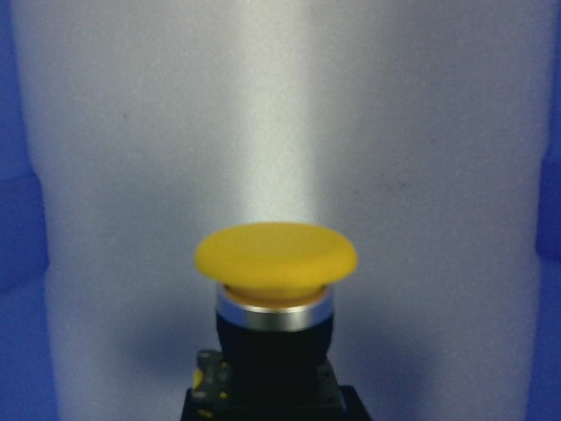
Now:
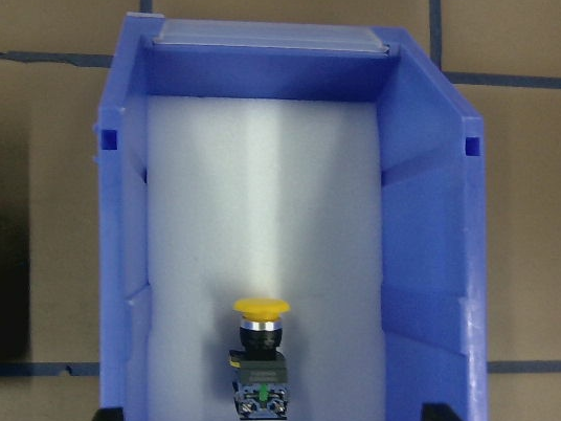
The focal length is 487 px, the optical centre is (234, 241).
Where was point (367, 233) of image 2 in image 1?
[520, 36]
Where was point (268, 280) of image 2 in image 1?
[285, 156]
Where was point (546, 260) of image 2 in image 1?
out of view
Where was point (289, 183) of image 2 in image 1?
out of view
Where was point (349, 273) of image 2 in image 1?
[469, 135]
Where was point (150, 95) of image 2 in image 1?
out of view
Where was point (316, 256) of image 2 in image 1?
[395, 97]
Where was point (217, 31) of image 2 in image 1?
out of view
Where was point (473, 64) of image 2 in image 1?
out of view
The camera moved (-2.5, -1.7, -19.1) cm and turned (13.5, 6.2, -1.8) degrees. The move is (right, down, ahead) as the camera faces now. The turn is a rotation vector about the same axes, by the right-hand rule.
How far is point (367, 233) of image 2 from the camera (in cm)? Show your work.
Match in image 1: (520, 36)
Lens distortion: small
Without the rotation = (520, 36) rotated by (-13.5, -6.2, 1.8) degrees = (442, 175)
Parallax in x = 442 - 367 = 75 px
Pixels from centre = 442 - 234 = 208 px
Depth = (focal length × move right - pixels from centre × move ahead) / parallax = (487 × (-2.5) - 208 × (-19.1)) / 75 = (-1217.5 - (-3972.8)) / 75 = 2755.3 / 75 = 36.7 cm
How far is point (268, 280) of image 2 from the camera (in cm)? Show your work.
Match in image 1: (285, 156)
Lens distortion: small
Without the rotation = (285, 156) rotated by (-13.5, -6.2, 1.8) degrees = (232, 273)
Parallax in x = 232 - 268 = -36 px
Pixels from centre = 232 - 234 = -2 px
Depth = (focal length × move right - pixels from centre × move ahead) / parallax = (487 × (-2.5) - (-2) × (-19.1)) / (-36) = (-1217.5 - 38.2) / (-36) = -1255.7 / (-36) = 34.9 cm
